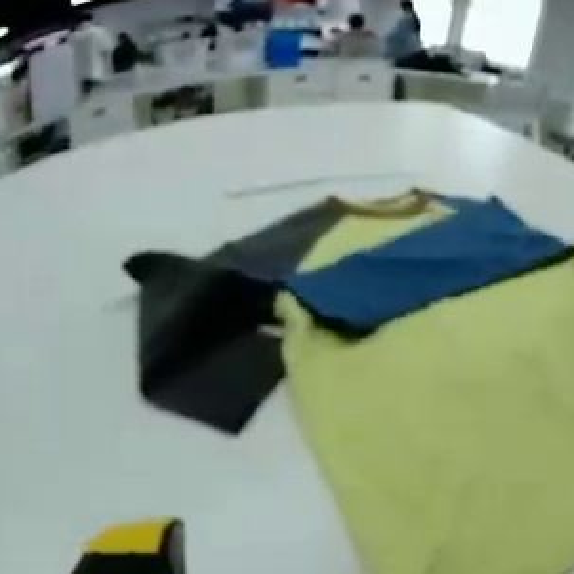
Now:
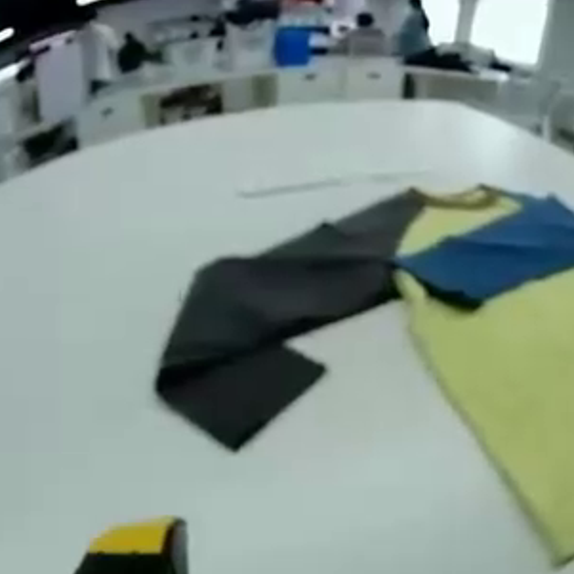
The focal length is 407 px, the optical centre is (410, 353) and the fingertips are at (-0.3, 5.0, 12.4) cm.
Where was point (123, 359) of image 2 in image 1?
[107, 359]
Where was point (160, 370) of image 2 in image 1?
[142, 367]
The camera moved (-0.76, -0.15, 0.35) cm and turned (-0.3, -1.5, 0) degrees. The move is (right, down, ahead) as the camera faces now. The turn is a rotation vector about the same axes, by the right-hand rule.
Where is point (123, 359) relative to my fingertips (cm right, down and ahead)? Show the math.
Same point in image 1: (107, 359)
Lens distortion: too large to triangulate
Estimated depth ≈ 25.2 cm
Right of the camera ≈ -21.8 cm
Down from the camera ≈ 0.4 cm
From the fingertips = (right, down, depth) - fingertips = (-21.8, 0.4, 25.2) - (-0.3, 5.0, 12.4) = (-21.5, -4.6, 12.8) cm
If I closed now, would that point be between the fingertips? no
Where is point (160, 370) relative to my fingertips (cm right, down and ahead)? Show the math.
Same point in image 1: (142, 367)
Lens distortion: too large to triangulate
Estimated depth ≈ 23.9 cm
Right of the camera ≈ -17.0 cm
Down from the camera ≈ 1.1 cm
From the fingertips = (right, down, depth) - fingertips = (-17.0, 1.1, 23.9) - (-0.3, 5.0, 12.4) = (-16.7, -3.9, 11.5) cm
If I closed now, would that point be between the fingertips? no
